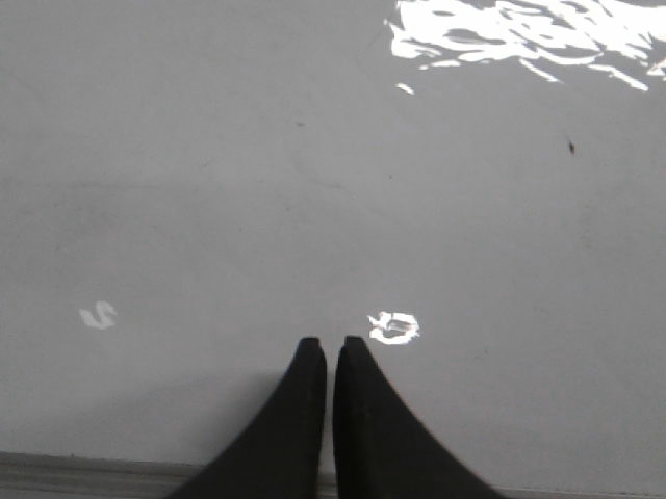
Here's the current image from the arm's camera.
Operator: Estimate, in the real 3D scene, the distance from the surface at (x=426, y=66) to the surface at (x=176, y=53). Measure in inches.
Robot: around 3 inches
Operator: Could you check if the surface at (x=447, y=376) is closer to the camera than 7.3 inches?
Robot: yes
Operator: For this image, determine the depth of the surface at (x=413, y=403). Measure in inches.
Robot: around 6 inches
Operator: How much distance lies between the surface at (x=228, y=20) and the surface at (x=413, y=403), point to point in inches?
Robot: around 5 inches
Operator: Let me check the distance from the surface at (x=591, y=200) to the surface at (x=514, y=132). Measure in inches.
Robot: around 1 inch
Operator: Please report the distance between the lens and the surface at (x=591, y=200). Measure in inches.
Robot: around 6 inches
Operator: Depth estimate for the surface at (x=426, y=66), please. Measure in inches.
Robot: around 6 inches
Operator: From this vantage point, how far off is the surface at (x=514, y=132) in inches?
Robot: around 6 inches
